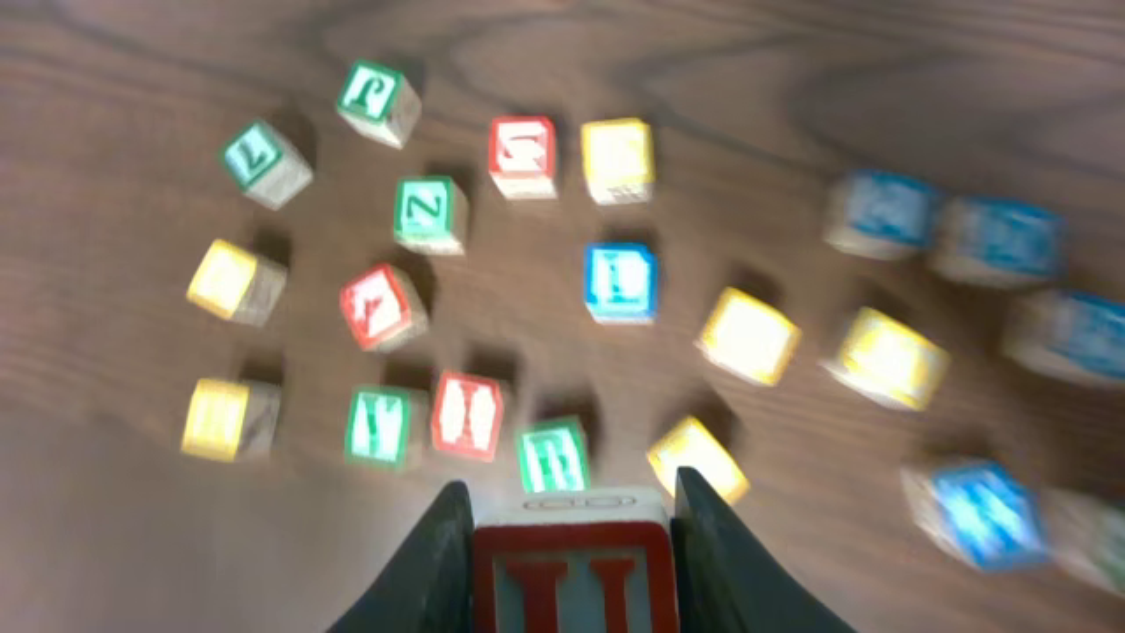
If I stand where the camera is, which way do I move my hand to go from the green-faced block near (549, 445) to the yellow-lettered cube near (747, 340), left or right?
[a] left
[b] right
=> b
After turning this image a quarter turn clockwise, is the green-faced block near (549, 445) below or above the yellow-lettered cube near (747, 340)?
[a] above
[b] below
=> a
